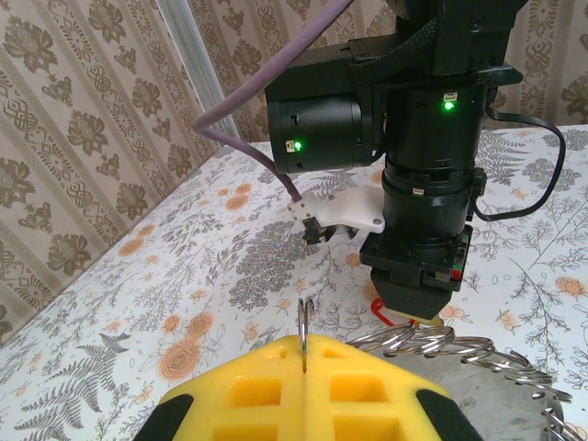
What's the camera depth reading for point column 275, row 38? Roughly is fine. 667 mm.
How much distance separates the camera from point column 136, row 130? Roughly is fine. 659 mm.
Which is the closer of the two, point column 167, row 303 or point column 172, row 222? Closer: point column 167, row 303
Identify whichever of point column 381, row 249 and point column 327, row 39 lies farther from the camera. My answer is point column 327, row 39.
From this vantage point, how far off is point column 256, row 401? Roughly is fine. Its depth is about 73 mm.
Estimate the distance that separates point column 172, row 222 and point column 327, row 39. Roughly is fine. Roughly 417 mm in a straight line.
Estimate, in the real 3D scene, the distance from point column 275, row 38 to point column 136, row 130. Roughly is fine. Roughly 311 mm.
